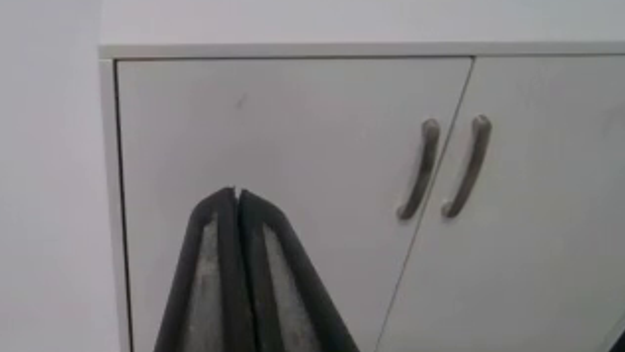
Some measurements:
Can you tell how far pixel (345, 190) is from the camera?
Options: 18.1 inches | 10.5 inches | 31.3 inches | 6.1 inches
18.1 inches
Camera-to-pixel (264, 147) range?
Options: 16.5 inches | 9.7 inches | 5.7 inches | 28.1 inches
16.5 inches
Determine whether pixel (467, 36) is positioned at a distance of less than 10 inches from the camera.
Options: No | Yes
No
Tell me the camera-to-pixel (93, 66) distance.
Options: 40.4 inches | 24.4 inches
24.4 inches
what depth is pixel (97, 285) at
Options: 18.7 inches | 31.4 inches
31.4 inches
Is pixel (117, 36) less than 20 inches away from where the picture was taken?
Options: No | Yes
Yes
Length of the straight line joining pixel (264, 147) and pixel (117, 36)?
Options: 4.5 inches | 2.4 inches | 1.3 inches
4.5 inches
